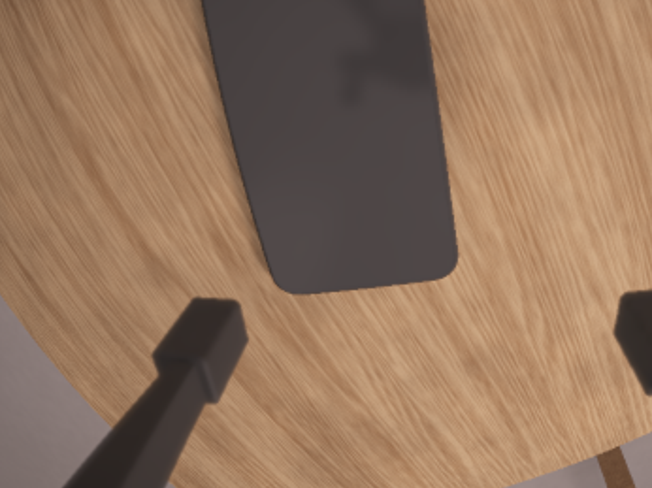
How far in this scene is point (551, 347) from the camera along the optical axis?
20.5cm

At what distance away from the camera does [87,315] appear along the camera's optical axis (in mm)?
243

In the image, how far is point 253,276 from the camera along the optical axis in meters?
0.210

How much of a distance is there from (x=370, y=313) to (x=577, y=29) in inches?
5.53

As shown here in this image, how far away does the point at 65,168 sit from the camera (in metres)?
0.203

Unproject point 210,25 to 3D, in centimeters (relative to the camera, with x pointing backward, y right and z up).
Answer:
(-15.4, -4.2, 7.3)

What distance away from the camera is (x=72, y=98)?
18.6cm

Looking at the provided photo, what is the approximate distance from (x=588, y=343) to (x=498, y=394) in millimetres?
51

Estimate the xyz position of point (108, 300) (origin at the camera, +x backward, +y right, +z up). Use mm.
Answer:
(-234, -111, -31)

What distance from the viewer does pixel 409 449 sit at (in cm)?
25.2

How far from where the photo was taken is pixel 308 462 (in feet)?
0.886

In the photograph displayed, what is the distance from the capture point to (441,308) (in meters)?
0.203
